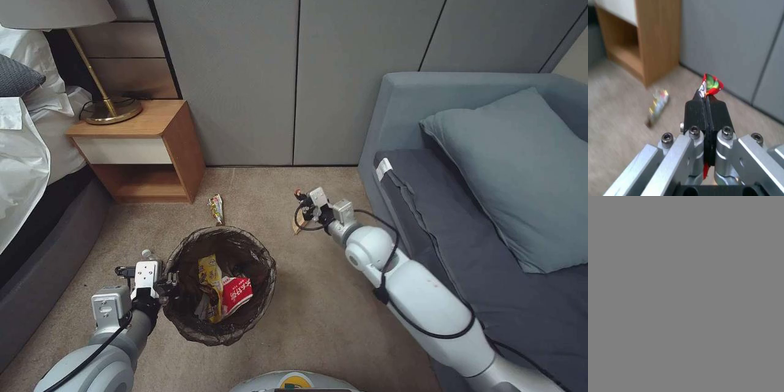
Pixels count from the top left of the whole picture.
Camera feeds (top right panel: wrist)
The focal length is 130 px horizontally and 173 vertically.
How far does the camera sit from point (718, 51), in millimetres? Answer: around 793 mm
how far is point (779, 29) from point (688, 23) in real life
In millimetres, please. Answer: around 499 mm
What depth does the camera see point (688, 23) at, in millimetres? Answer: around 838 mm
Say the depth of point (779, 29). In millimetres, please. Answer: around 565 mm
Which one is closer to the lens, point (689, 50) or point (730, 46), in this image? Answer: point (730, 46)
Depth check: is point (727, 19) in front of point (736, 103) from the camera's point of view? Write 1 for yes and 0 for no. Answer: 1
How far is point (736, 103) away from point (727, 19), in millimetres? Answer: around 366 mm
